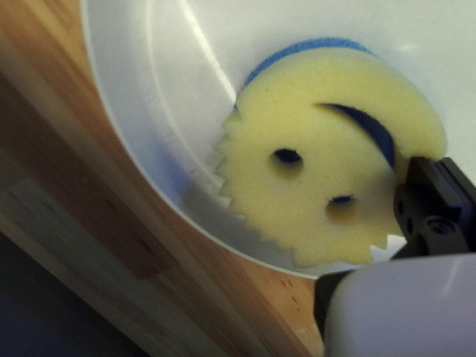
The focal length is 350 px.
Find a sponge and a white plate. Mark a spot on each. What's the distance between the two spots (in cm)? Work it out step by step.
Sponge: pixel (314, 163), depth ≈ 15.8 cm
White plate: pixel (467, 74), depth ≈ 17.2 cm
Gap in the image plane ≈ 8.8 cm
Depth gap = 17.2 − 15.8 = 1.4 cm
Straight-line distance = √(gap in the image plane² + depth gap²) = √(8.8² + 1.4²) = 8.9 cm
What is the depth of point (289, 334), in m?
0.282
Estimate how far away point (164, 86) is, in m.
0.172
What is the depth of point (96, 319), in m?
0.280
